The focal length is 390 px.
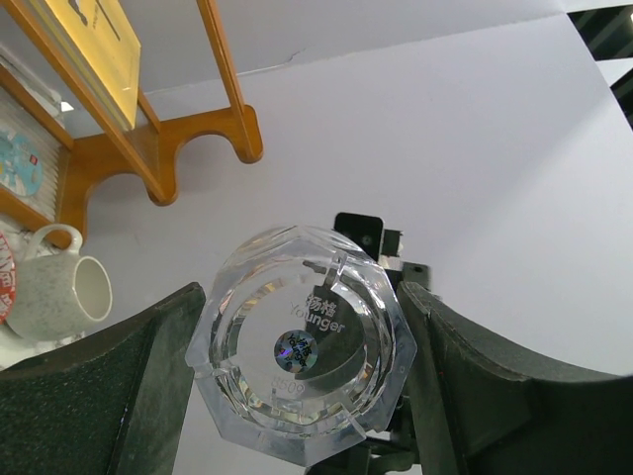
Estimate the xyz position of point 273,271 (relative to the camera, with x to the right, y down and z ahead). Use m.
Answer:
(-0.013, 0.008, 0.112)

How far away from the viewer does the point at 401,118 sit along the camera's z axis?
0.682 m

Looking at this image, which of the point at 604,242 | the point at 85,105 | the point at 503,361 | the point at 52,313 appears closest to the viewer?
the point at 503,361

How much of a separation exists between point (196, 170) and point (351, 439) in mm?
624

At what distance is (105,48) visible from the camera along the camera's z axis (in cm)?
41.3

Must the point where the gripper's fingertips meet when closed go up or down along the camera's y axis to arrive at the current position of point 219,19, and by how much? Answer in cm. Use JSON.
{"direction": "up", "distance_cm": 24.2}

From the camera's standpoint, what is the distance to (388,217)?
0.639m

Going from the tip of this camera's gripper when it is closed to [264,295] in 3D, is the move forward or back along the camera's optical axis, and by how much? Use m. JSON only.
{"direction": "back", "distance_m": 0.036}

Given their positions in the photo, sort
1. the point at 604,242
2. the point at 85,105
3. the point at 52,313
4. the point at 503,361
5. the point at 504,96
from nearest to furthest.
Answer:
the point at 503,361 → the point at 85,105 → the point at 52,313 → the point at 604,242 → the point at 504,96

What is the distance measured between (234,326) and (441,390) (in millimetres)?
59

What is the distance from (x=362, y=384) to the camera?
0.114 meters

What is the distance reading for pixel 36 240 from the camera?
0.449 m

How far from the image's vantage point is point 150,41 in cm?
58.2

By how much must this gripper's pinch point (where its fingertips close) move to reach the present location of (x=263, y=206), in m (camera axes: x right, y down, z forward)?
(-0.088, -0.079, 0.502)

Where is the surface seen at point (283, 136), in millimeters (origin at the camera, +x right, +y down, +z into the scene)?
(-65, -187, 680)

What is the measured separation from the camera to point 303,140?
2.224 feet

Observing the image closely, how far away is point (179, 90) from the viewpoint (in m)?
0.696

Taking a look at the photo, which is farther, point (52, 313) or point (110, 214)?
point (110, 214)

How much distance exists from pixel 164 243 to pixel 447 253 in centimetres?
46.0

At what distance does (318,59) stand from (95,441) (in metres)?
0.746

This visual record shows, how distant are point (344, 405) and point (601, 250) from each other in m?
0.659

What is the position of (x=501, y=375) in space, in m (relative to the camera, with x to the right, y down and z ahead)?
(0.030, 0.022, 0.063)

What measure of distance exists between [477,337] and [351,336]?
37 millimetres

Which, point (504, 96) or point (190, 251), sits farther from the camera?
point (504, 96)

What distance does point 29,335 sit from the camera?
0.419 meters

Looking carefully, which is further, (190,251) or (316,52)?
(316,52)

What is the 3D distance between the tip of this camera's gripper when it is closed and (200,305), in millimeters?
38
